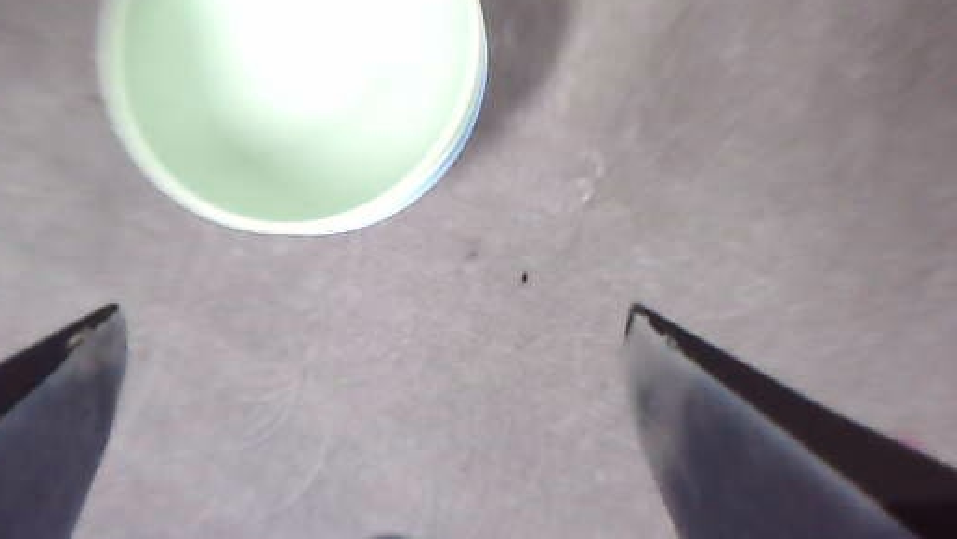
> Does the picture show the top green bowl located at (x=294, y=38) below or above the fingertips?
The top green bowl located at (x=294, y=38) appears above the fingertips in the picture.
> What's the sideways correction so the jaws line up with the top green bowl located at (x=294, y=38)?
1.4 in left or so.
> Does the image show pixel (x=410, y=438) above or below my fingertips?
Pixel (x=410, y=438) appears below the fingertips in the image.
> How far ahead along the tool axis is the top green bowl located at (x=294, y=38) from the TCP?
About 9.2 in, forward only.
